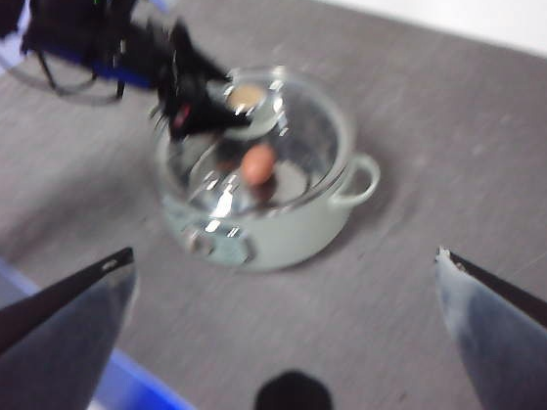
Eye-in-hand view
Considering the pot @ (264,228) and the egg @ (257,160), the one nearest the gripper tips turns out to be the pot.
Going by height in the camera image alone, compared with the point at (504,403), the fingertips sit higher.
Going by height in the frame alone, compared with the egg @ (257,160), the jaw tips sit lower.
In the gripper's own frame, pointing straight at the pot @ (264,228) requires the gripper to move down.
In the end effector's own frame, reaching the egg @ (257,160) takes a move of 3.5 cm left, 11.2 cm down and 40.4 cm forward.
